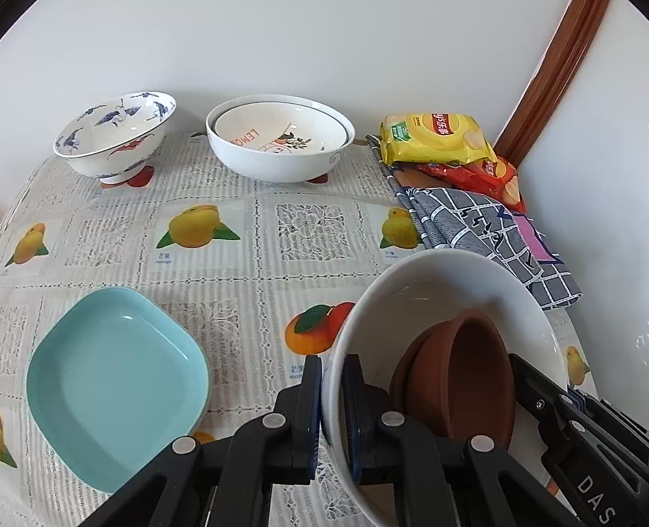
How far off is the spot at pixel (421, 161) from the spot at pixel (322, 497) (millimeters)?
roughly 449 mm

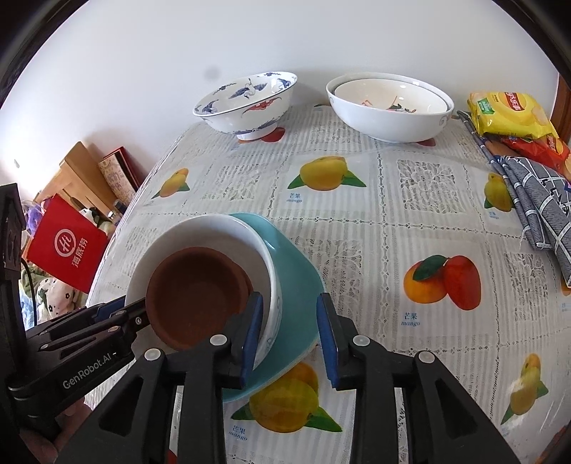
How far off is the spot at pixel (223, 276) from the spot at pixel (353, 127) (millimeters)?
roughly 256 mm

